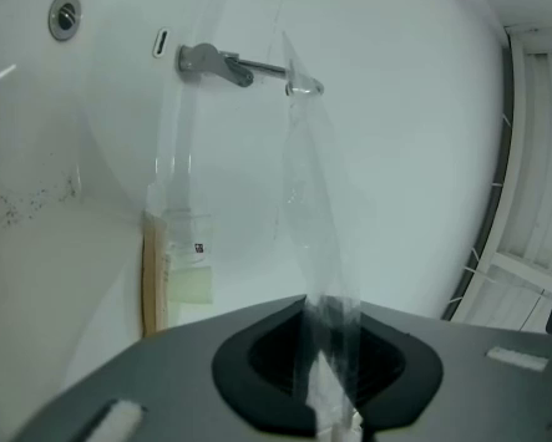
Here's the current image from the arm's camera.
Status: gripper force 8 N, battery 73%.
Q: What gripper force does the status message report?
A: The reported gripper force is 8 N.
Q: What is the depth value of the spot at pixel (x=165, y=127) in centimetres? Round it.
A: Roughly 31 cm.
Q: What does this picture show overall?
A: A wrist or gripper camera looks at a white basin area with a metal tap, while a piece of clear plastic stretches up from the dark gripper in the foreground.
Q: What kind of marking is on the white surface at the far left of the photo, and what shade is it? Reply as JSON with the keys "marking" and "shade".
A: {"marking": "speckles", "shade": "dark"}
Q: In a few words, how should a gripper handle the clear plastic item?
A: Pinch gently, without tearing it.
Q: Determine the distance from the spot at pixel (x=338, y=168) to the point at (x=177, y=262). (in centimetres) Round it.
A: It comes to 43 cm.
